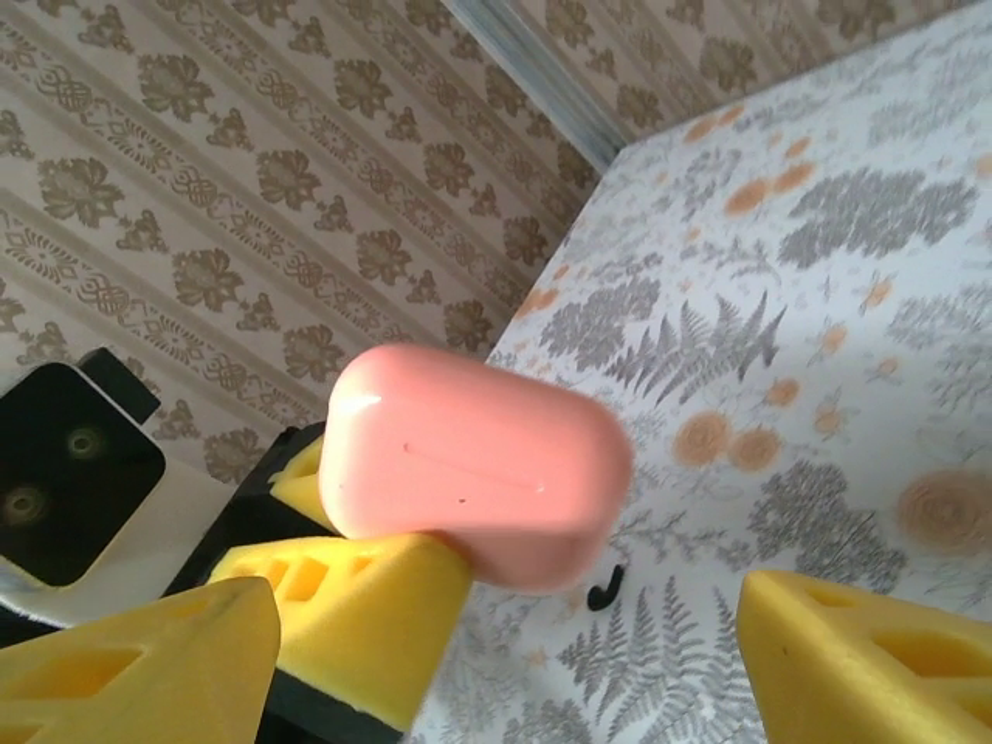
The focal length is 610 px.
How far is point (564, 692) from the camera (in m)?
0.351
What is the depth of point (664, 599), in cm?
33.8
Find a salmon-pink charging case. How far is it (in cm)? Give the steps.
Pixel: (493, 461)
Opposite edges: (327, 422), (618, 515)
Size in the image = √((618 − 327)² + (515 − 422)²) = 305 px
Physical size ≈ 5.6 cm
Depth = focal length × physical size ÷ size in the image = 610 × 5.6 ÷ 305 = 11.2 cm
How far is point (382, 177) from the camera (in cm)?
72.1
